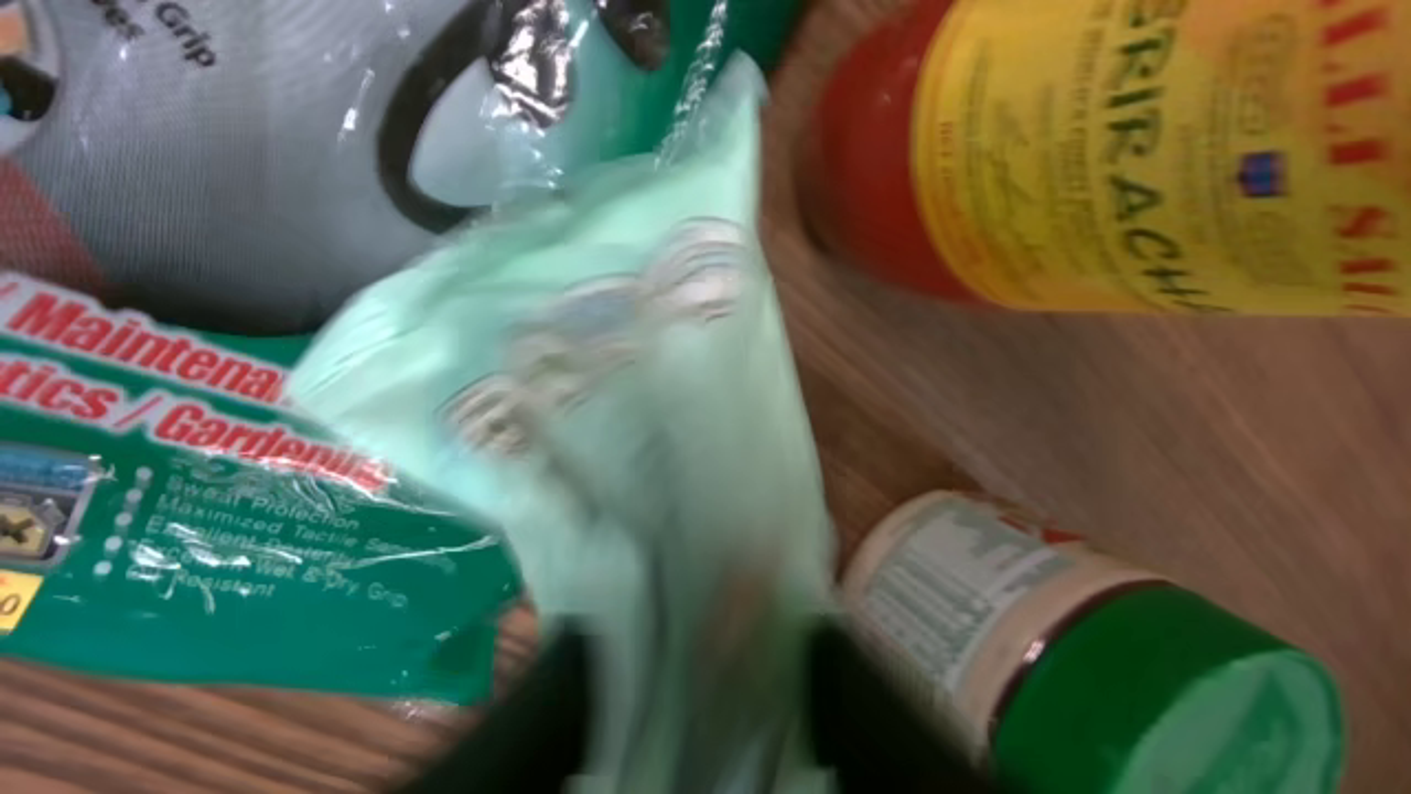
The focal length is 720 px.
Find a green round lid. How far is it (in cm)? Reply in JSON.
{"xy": [1169, 702], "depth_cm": 11.8}
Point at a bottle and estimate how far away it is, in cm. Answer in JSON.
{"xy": [1085, 155], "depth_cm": 9.2}
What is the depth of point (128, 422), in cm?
10.9
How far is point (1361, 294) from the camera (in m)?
0.078
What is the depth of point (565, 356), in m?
0.108
